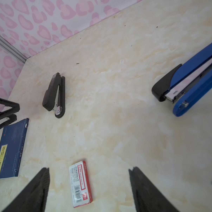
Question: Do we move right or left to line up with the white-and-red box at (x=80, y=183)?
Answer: left

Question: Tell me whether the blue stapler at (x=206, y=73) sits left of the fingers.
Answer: nope

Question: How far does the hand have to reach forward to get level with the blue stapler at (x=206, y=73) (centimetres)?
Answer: around 12.5 cm

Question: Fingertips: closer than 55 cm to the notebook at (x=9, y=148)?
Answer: yep

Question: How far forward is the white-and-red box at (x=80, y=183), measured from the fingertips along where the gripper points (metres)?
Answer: around 0.084 m

